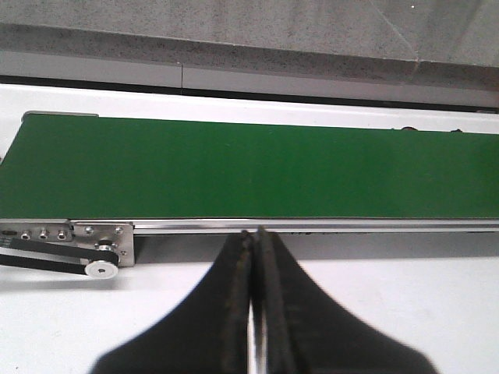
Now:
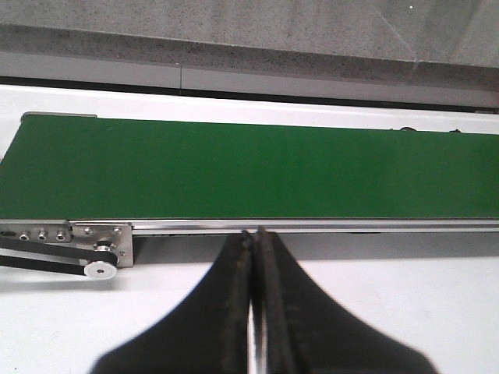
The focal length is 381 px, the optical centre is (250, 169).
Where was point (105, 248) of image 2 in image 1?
[106, 247]
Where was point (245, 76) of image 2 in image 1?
[246, 76]
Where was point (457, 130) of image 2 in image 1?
[458, 130]
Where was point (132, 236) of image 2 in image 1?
[134, 235]
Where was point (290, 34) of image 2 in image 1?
[291, 34]
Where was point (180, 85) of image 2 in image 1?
[181, 84]
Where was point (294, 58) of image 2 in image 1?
[295, 58]
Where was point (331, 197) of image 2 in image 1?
[333, 197]
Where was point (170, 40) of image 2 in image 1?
[171, 40]
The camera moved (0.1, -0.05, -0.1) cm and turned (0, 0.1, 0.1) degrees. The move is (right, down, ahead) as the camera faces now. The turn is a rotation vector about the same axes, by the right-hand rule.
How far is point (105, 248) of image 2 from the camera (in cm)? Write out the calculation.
In image 1: (106, 247)
Lens distortion: small
Without the rotation = (106, 247) rotated by (0, -0.1, -0.1) degrees = (105, 247)
Parallax in y = 247 - 248 = -1 px, too small to triangulate
Estimated depth: about 34.9 cm
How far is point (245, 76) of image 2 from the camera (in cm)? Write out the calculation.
In image 1: (246, 76)
Lens distortion: small
Without the rotation = (246, 76) rotated by (0, -0.1, -0.1) degrees = (245, 76)
Parallax in x = 245 - 245 = 0 px, too small to triangulate
Estimated depth: about 61.2 cm
